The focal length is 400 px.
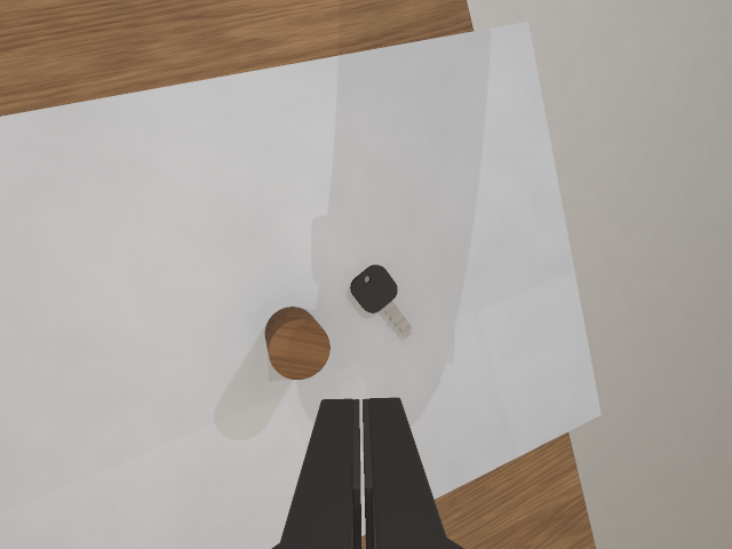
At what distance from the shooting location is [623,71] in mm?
1128

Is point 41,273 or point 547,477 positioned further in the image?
point 547,477

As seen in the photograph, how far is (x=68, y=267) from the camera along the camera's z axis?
193 mm

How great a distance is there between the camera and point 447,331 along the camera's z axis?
256 millimetres

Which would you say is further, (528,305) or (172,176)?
(528,305)

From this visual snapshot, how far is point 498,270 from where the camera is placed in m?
0.263

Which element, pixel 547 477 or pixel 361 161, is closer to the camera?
pixel 361 161

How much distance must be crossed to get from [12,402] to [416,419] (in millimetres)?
213

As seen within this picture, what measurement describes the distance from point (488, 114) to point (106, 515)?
31.1 centimetres

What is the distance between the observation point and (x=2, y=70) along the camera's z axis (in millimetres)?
180

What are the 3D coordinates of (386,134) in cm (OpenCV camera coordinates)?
(1.2, -8.1, 23.2)

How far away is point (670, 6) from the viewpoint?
1154 millimetres

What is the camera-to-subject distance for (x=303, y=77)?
8.50 inches

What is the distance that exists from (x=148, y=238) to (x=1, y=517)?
0.152 m

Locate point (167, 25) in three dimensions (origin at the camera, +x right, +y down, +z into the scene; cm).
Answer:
(-9.7, -12.2, 19.6)

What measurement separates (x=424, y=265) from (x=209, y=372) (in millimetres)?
137

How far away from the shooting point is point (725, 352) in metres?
1.360
